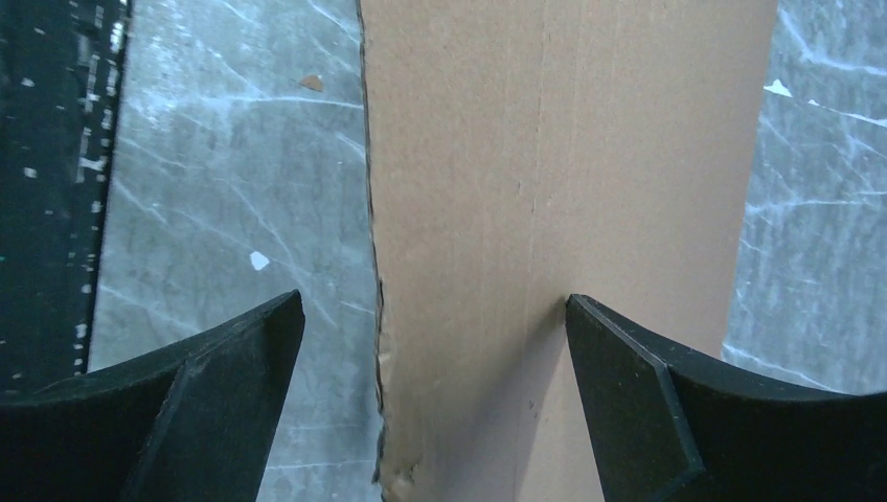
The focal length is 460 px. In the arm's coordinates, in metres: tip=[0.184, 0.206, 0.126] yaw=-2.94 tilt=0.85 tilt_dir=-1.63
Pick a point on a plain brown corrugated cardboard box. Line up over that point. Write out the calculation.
Plain brown corrugated cardboard box: pixel (565, 110)
Going straight down, the gripper lands at: (384, 268)
Gap right in the picture ≈ 0.043 m
Gap up in the picture ≈ 0.065 m
Picture right, in the arm's axes = (cos(yaw), sin(yaw)) = (cos(-2.94), sin(-2.94)) = (-0.980, -0.200)
Picture up, in the arm's axes = (-sin(yaw), cos(yaw)) = (0.200, -0.980)
Move = gap right × picture right + gap up × picture up = 0.043 × (-0.980, -0.200) + 0.065 × (0.200, -0.980) = (-0.029, -0.072) m
Target = tip + move = (0.184, 0.206) + (-0.029, -0.072) = (0.155, 0.134) m
Distance to move = √((-0.029)² + (-0.072)²) = 0.078 m
Already lined up (within 0.02 m)? 0.078 ≥ 0.02, so no
